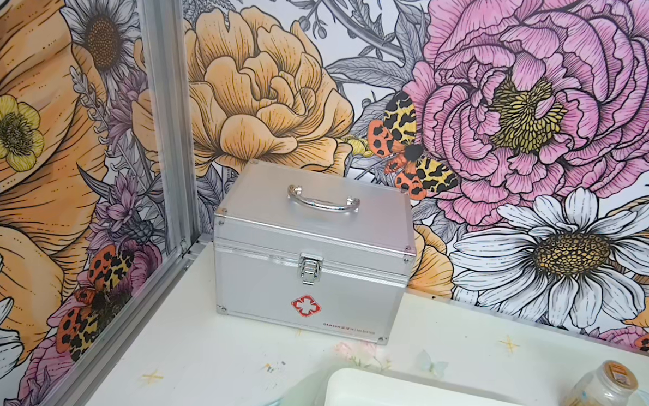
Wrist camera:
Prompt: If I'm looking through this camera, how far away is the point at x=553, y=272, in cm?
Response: Its depth is about 56.6cm.

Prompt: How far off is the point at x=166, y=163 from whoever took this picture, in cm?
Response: Somewhere near 60.6cm.

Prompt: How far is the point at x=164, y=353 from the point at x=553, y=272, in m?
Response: About 0.590m, straight-line.

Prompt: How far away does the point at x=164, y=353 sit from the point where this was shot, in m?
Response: The depth is 0.467m.

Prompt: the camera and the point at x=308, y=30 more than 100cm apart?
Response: No

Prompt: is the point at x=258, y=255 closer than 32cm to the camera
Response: No

